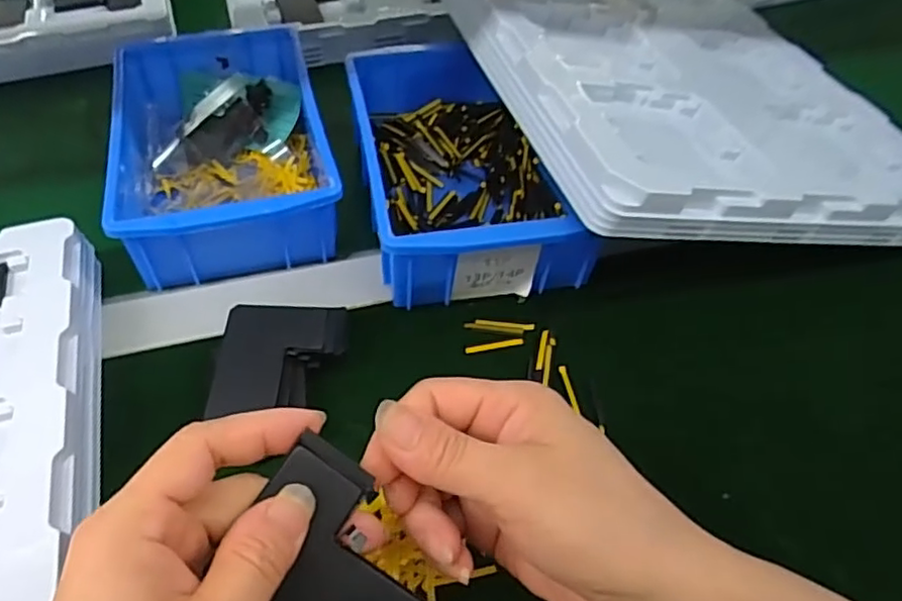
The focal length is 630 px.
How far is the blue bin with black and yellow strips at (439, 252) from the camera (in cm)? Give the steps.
Edges: (401, 46), (446, 303)
Actual span ≈ 17.4 cm
Span in the image = √((446 − 401)² + (303 − 46)²) = 261 px
Depth = focal length × actual span ÷ span in the image = 630 × 17.4 ÷ 261 = 42.0 cm
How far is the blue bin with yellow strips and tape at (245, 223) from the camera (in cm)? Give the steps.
Edges: (225, 30), (224, 278)
Actual span ≈ 17.1 cm
Span in the image = √((225 − 224)² + (278 − 30)²) = 248 px
Depth = focal length × actual span ÷ span in the image = 630 × 17.1 ÷ 248 = 43.4 cm
